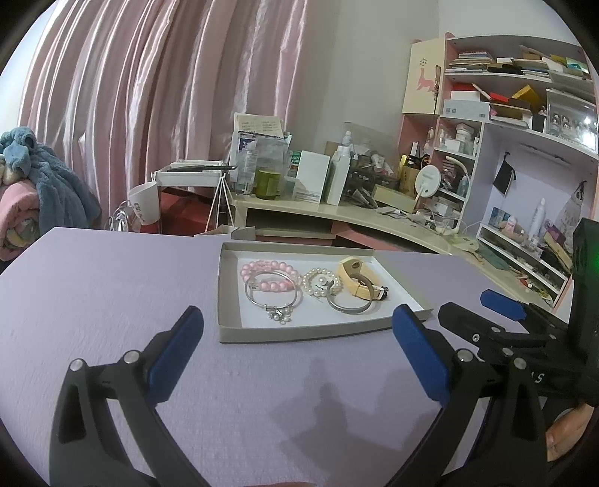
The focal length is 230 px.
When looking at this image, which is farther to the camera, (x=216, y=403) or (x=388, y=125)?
(x=388, y=125)

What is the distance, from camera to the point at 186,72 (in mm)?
722

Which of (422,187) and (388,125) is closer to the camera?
(422,187)

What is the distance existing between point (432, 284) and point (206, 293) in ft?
1.398

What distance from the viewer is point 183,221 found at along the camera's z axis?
2.141 feet

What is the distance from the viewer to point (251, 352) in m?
0.215

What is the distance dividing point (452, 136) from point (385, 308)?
1100mm

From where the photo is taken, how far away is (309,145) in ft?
3.585

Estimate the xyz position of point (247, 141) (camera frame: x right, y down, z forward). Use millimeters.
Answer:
(-189, -379, 774)

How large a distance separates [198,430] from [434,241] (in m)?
0.878

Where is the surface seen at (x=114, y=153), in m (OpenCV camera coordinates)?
(-0.819, -0.407, 0.718)

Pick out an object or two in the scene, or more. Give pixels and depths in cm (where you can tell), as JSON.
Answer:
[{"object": "pearl bracelet", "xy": [321, 282]}, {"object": "cream watch strap", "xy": [354, 275], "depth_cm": 33.5}, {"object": "shallow grey tray", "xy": [261, 335], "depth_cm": 22.0}, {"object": "charm", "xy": [273, 295], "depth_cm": 30.8}, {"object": "wide silver cuff", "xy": [350, 305], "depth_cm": 31.7}, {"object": "pink bead bracelet", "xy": [261, 268]}]

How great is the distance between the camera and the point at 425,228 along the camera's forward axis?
891mm

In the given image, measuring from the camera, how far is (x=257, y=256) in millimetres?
384

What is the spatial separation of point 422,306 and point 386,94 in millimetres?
1253

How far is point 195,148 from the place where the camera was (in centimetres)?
86.1

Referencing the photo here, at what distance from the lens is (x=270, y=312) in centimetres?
27.2

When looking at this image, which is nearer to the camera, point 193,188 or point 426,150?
point 193,188
